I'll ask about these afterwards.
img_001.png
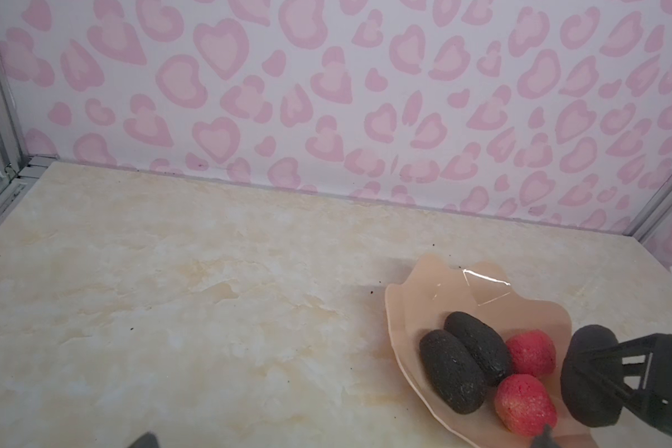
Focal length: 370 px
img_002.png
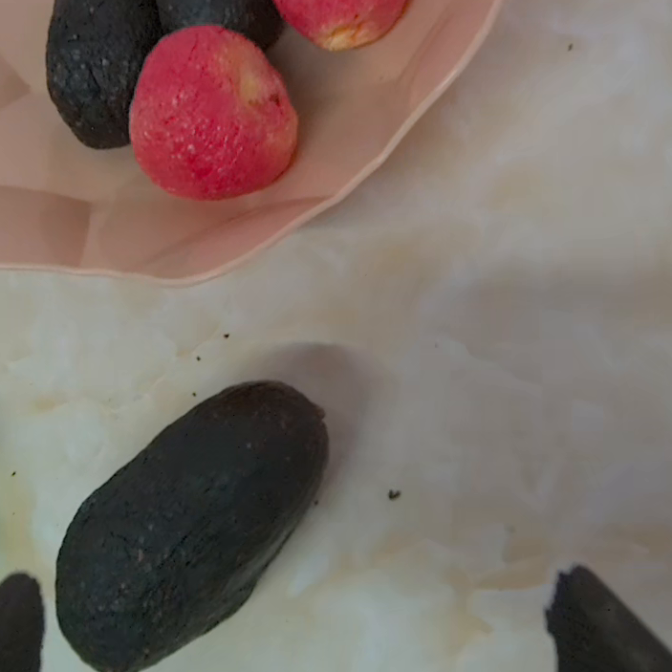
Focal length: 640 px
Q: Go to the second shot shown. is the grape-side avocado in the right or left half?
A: Left
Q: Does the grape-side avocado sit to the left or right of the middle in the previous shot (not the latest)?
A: Right
